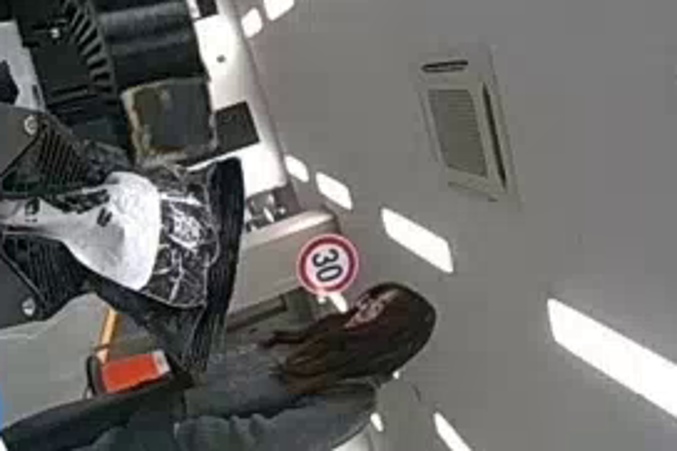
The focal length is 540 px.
Q: The round red-rimmed sign width? (Unit: meters)
A: 0.44
